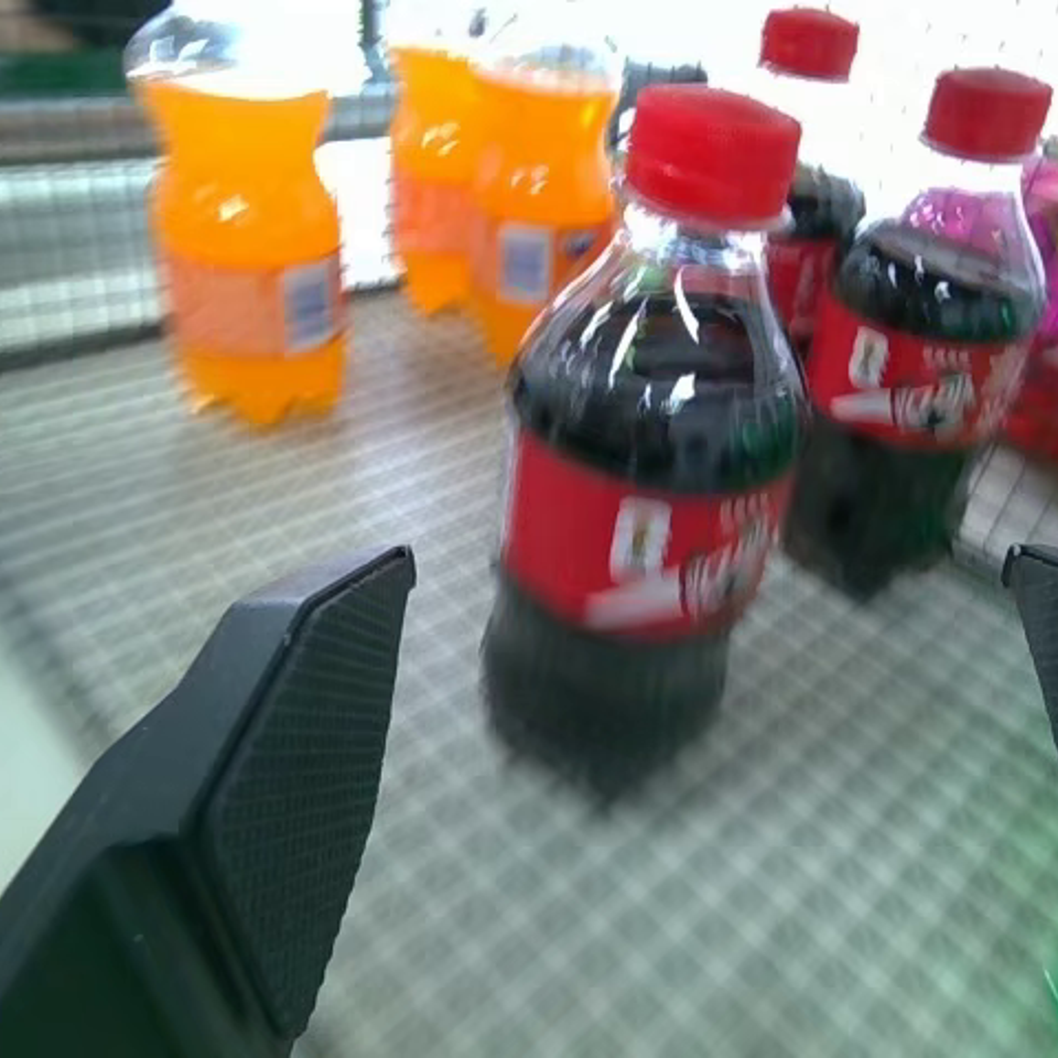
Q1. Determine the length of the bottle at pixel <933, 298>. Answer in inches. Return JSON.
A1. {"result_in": 6.2}

